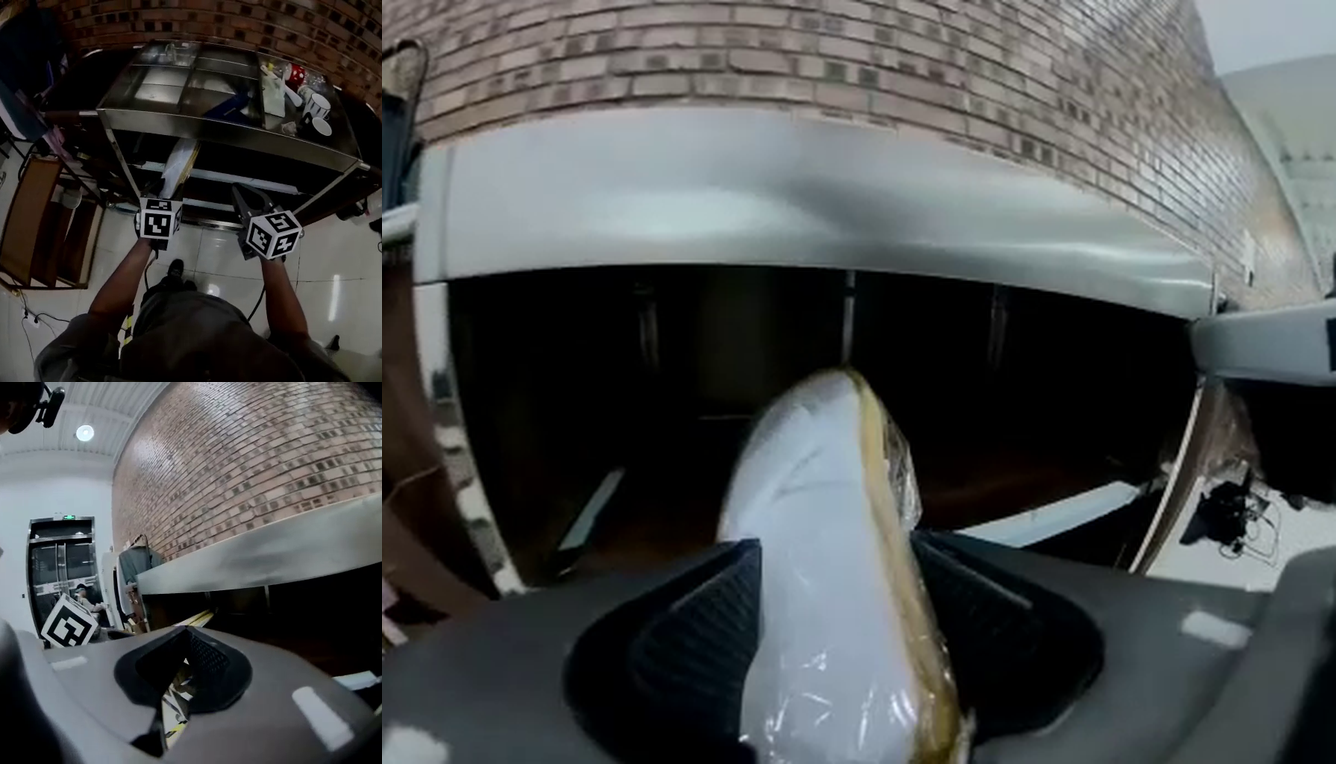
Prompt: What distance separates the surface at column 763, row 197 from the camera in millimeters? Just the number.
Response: 153

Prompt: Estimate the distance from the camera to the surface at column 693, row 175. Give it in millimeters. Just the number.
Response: 139

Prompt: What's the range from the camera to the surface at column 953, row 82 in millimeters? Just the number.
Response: 634

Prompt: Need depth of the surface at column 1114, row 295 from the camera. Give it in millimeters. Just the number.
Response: 247

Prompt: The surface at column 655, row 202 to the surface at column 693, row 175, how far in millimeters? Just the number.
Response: 24

